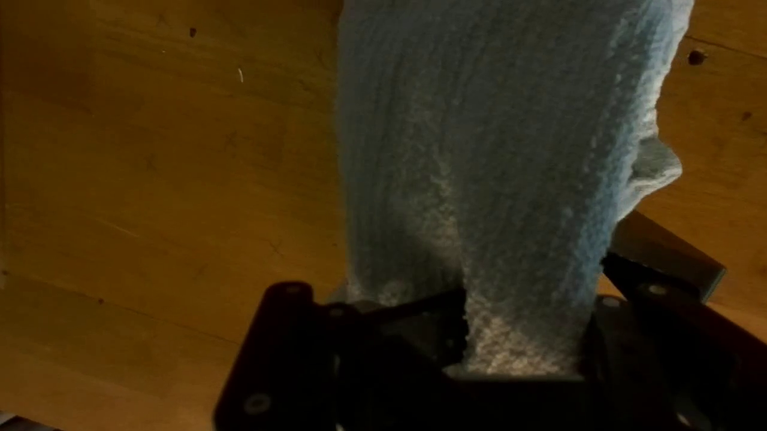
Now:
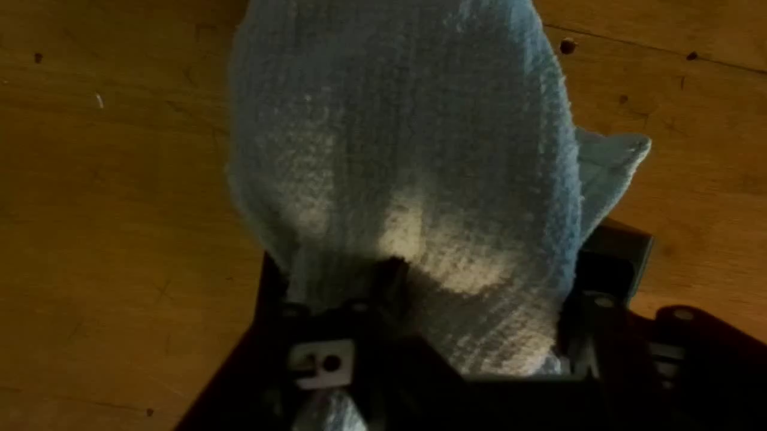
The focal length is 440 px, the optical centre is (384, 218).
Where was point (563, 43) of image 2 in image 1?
[692, 53]
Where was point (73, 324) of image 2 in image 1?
[198, 266]
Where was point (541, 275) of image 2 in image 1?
moved
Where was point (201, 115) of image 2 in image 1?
[327, 96]
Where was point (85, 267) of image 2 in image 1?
[213, 220]
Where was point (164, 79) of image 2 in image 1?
[298, 60]
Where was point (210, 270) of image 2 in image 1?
[318, 235]
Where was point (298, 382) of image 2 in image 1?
on the gripper
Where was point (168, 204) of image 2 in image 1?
[288, 173]
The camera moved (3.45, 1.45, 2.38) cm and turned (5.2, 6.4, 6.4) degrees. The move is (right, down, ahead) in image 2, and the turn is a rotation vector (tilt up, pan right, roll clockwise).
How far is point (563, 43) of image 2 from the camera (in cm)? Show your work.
In image 1: (692, 53)
Lens distortion: small
With the camera's turn undone = (692, 53) rotated by (-5.2, -6.4, -6.4) degrees = (600, 79)
Disparity in x = 600 − 563 = 37 px
Pixels from centre = 600 − 384 = 216 px
Depth = (focal length × move right − pixels from centre × move ahead) / disparity = (440 × 3.45 − 216 × 2.38) / 37 = (1518 − 514.08) / 37 = 1003.92 / 37 = 27.1 cm
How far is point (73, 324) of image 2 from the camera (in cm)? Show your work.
In image 1: (198, 266)
Lens distortion: small
With the camera's turn undone = (198, 266) rotated by (-5.2, -6.4, -6.4) degrees = (143, 336)
Disparity in x = 143 − 73 = 70 px
Pixels from centre = 143 − 384 = -241 px
Depth = (focal length × move right − pixels from centre × move ahead) / disparity = (440 × 3.45 − (-241) × 2.38) / 70 = (1518 − (-573.58)) / 70 = 2091.58 / 70 = 29.9 cm
